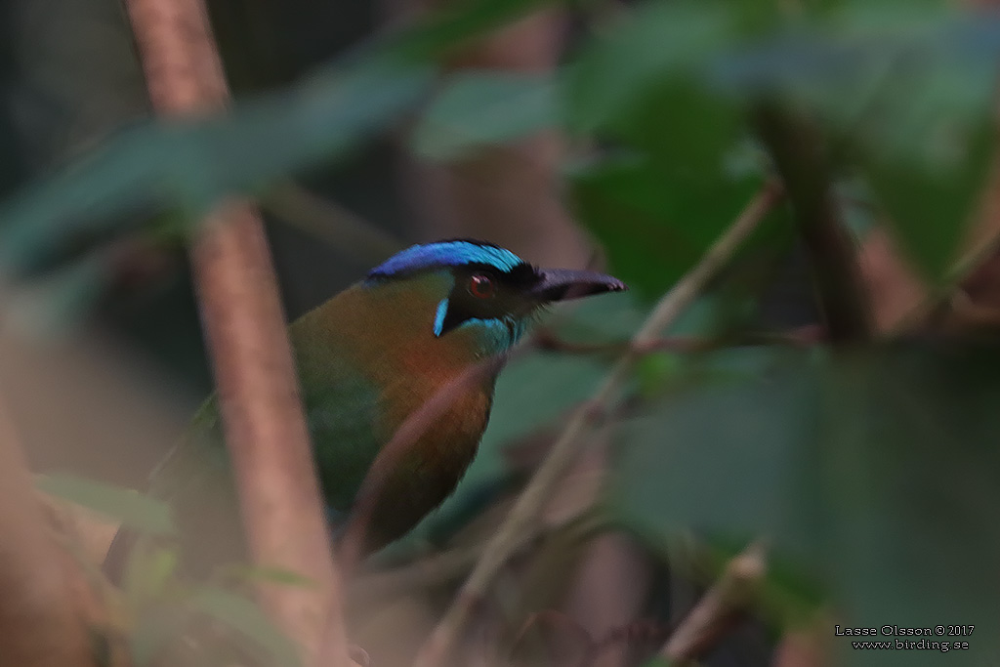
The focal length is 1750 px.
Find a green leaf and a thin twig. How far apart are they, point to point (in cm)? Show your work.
Green leaf: at (656, 216), depth ≈ 63.1 cm
Thin twig: at (679, 343), depth ≈ 51.0 cm
Gap in the image plane ≈ 4.5 cm
Depth gap = 63.1 − 51.0 = 12.1 cm
Straight-line distance = √(gap in the image plane² + depth gap²) = √(4.5² + 12.1²) = 12.9 cm
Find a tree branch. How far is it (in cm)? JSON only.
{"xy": [818, 222], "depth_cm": 47.3}
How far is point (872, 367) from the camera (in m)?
0.473
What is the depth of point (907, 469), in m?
0.463
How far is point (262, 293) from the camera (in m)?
0.527
